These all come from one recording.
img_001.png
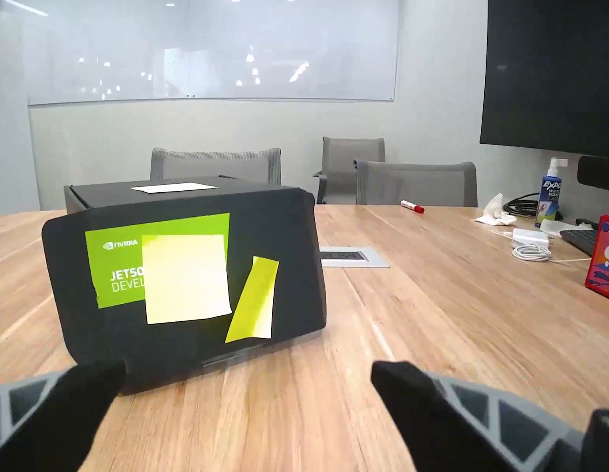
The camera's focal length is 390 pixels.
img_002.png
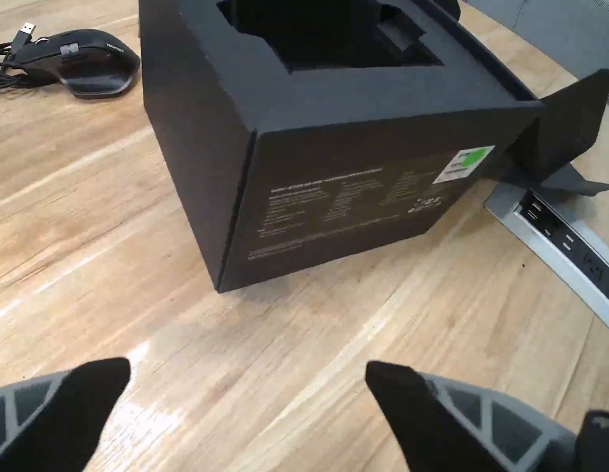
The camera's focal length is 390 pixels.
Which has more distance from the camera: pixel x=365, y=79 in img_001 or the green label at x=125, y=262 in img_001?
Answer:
Pixel x=365, y=79 in img_001.
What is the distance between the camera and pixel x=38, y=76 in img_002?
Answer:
336 millimetres.
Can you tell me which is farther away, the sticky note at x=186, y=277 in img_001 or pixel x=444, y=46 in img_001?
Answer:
Pixel x=444, y=46 in img_001.
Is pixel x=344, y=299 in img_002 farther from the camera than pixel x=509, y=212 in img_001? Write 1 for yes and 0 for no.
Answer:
0
